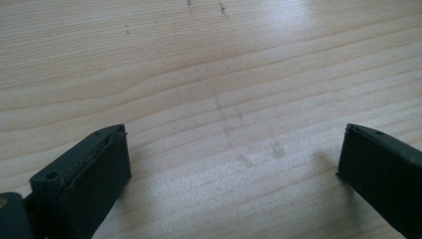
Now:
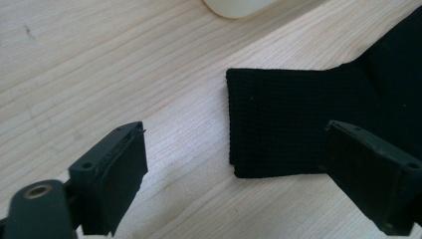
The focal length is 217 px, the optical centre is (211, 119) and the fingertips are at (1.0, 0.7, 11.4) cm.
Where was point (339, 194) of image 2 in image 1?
out of view
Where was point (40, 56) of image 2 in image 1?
[234, 37]
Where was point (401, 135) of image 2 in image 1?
out of view
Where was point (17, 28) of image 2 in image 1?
[211, 4]
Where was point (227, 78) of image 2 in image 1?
out of view
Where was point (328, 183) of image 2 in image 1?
out of view
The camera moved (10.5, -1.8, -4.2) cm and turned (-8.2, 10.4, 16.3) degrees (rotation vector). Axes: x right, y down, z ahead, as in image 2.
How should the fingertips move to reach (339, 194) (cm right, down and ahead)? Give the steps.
In image 1: out of view, so can't triangulate
Estimated depth ≈ 14.4 cm
Right of the camera = (x − centre x) × depth / focal length = (339 − 211) × 14.4 / 217 = 8.5 cm
Down from the camera = (y − centre y) × depth / focal length = (194 − 119) × 14.4 / 217 = 5.0 cm
Offset = (right, down, depth) − fingertips = (8.5, 5.0, 14.4) − (1.0, 0.7, 11.4) = (7.5, 4.3, 3.0) cm
Between the fingers? no
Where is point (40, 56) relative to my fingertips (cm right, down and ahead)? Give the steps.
In image 1: (234, 37)
Lens distortion: small
Corrected for the turn = (234, 37) rotated by (8.2, -10.4, -16.3) degrees = (165, 1)
Disparity in x = 165 − 40 = 125 px
Pixels from centre = 165 − 211 = -46 px
Depth = (focal length × move right − pixels from centre × move ahead) / disparity = (217 × 10.5 − (-46) × (-4.2)) / 125 = (2278.5 − 193.2) / 125 = 2085.3 / 125 = 16.7 cm
Right of the camera = (x − centre x) × depth / focal length = (40 − 211) × 16.7 / 217 = -13.2 cm
Down from the camera = (y − centre y) × depth / focal length = (56 − 119) × 16.7 / 217 = -4.8 cm
Offset = (right, down, depth) − fingertips = (-13.2, -4.8, 16.7) − (1.0, 0.7, 11.4) = (-14.2, -5.5, 5.3) cm
Between the fingers? no
